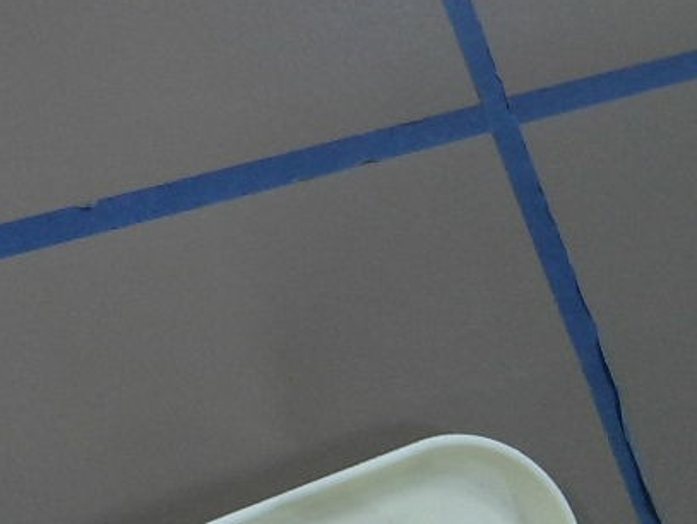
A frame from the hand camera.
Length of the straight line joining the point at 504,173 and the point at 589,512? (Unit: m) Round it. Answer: about 0.11 m
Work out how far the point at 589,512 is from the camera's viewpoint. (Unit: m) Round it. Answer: about 0.24 m
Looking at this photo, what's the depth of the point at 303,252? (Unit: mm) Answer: about 238 mm
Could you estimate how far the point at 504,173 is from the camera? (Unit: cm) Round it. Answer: about 26 cm
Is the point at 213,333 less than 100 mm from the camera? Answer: no
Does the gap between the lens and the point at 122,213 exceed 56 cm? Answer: no
